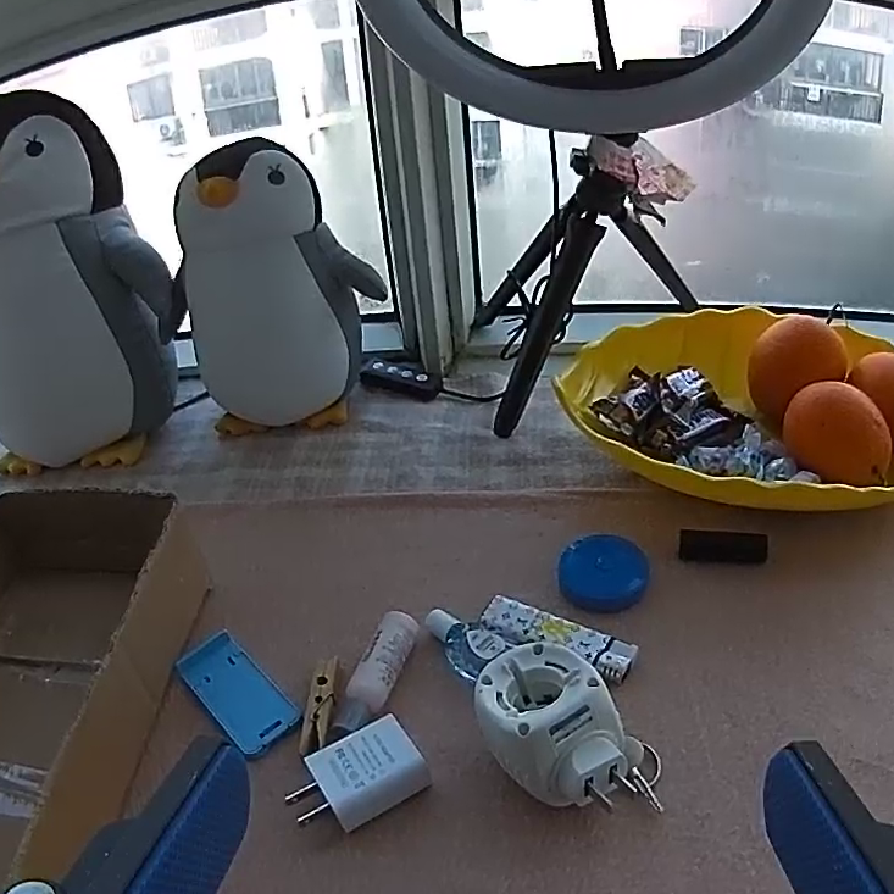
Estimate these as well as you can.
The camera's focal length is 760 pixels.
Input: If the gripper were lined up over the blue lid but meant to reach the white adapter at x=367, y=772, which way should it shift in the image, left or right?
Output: left
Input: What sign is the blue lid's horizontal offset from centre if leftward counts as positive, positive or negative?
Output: negative
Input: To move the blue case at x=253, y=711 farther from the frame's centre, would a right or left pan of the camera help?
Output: right
